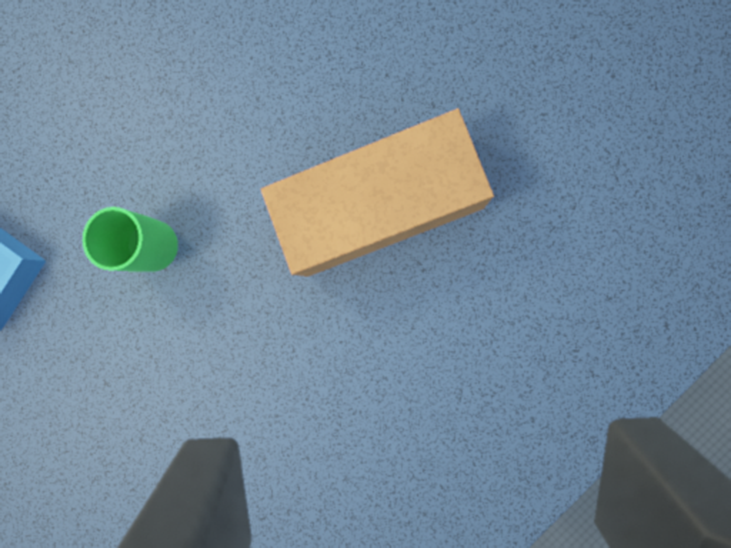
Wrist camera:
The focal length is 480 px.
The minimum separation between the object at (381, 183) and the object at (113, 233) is 97 mm.
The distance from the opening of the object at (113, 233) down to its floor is 55 mm.
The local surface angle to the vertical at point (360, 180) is 90 deg.
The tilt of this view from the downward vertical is 6 deg.
